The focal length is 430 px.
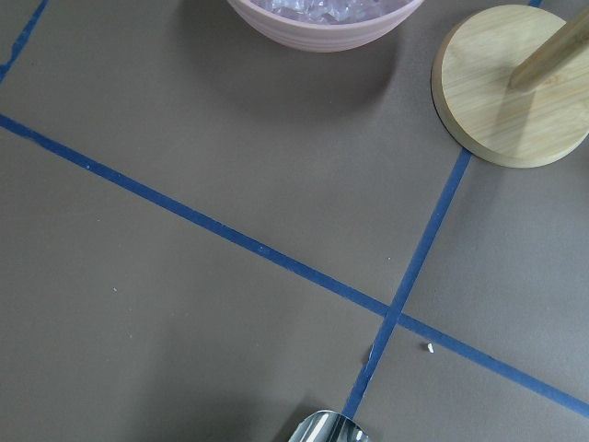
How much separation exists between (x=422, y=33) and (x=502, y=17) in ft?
0.232

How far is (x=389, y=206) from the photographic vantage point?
365mm

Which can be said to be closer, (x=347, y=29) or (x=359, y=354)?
(x=347, y=29)

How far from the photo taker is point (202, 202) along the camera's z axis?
361 mm

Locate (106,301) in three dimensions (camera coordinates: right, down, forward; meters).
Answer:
(-0.155, 0.067, 0.347)

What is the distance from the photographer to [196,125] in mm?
371

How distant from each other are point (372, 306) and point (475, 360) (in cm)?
9.4

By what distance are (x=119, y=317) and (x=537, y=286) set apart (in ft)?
1.142

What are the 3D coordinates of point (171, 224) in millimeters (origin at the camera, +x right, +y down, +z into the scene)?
(-104, 4, 358)

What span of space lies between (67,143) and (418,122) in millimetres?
305

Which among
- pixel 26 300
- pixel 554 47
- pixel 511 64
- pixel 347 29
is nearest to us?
pixel 347 29

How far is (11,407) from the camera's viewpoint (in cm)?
33.3

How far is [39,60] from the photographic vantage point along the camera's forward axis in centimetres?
37.6

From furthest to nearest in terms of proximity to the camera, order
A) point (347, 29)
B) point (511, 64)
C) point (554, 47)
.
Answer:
point (511, 64), point (554, 47), point (347, 29)

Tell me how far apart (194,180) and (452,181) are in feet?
0.729

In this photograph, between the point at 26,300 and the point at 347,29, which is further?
the point at 26,300

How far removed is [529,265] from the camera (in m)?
0.360

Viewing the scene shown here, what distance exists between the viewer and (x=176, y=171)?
36.5 centimetres

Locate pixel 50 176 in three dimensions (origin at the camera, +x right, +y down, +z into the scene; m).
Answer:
(-0.209, -0.037, 0.361)

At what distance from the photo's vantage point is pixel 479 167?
372mm

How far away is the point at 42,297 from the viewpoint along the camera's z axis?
0.346 meters

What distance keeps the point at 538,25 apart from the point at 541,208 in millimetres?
165
